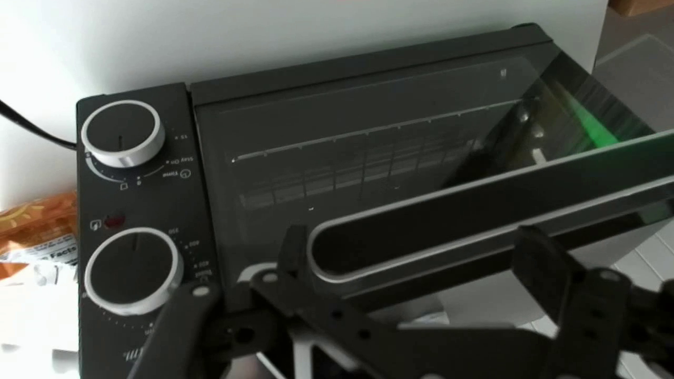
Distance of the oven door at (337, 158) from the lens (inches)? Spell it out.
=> ten inches
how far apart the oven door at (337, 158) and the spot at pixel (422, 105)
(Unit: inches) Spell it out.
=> three inches
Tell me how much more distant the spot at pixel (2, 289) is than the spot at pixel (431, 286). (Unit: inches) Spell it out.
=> three inches
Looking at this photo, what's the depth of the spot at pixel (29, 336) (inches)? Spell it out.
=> twelve inches
